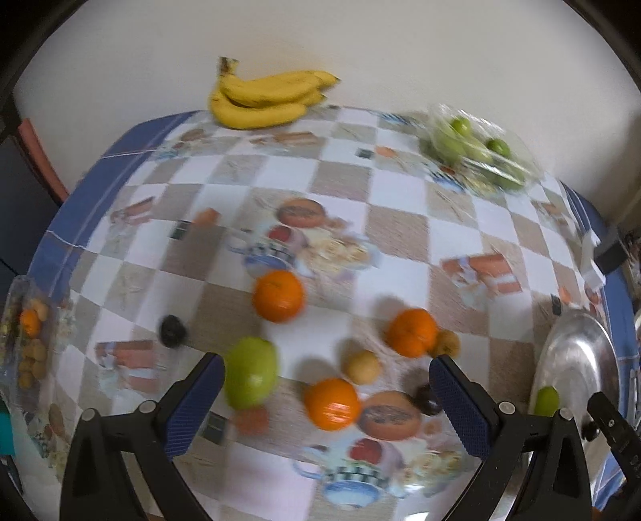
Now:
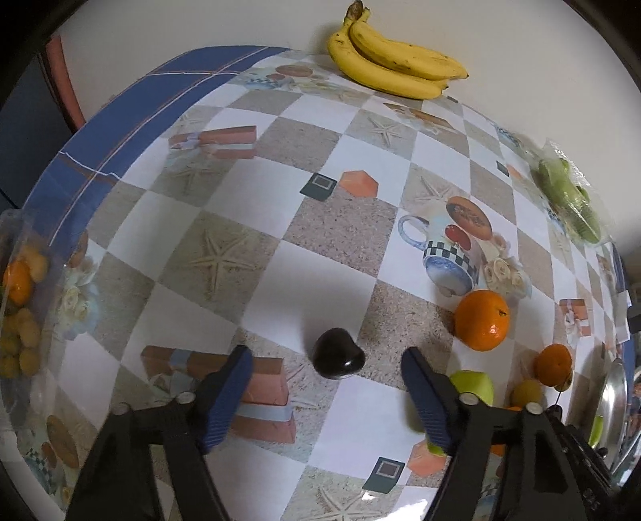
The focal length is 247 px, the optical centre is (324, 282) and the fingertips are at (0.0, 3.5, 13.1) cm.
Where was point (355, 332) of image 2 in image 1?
[187, 319]
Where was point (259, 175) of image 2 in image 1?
[150, 232]
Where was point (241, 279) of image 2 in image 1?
[137, 297]
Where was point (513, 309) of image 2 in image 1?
[344, 283]
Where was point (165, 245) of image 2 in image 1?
[106, 285]
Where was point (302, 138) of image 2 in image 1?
[178, 196]
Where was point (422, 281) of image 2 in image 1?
[239, 277]
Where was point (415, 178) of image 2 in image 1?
[250, 199]
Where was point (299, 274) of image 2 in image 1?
[163, 288]
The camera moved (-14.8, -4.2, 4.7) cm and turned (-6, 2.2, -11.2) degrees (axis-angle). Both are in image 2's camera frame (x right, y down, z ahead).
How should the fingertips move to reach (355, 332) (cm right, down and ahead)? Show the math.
Match in image 1: (187, 319)
Lens distortion: too large to triangulate
Depth by eye ≈ 14.3 cm
Right of the camera = (x - centre x) · depth / focal length = (355 - 324) · 14.3 / 247 = 1.8 cm
Down from the camera = (y - centre y) · depth / focal length = (332 - 282) · 14.3 / 247 = 2.9 cm
Offset = (right, down, depth) - fingertips = (1.8, 2.9, 14.3) - (0.0, 3.5, 13.1) = (1.8, -0.6, 1.2) cm
Between the fingers? maybe
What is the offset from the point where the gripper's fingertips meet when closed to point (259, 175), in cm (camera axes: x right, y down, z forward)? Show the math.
Match in image 1: (150, 232)
Lens distortion: too large to triangulate
Depth by eye ≈ 17.2 cm
Right of the camera ≈ -5.0 cm
Down from the camera ≈ -8.2 cm
Offset = (right, down, depth) - fingertips = (-5.0, -8.2, 17.2) - (0.0, 3.5, 13.1) = (-5.0, -11.7, 4.1) cm
Between the fingers? no
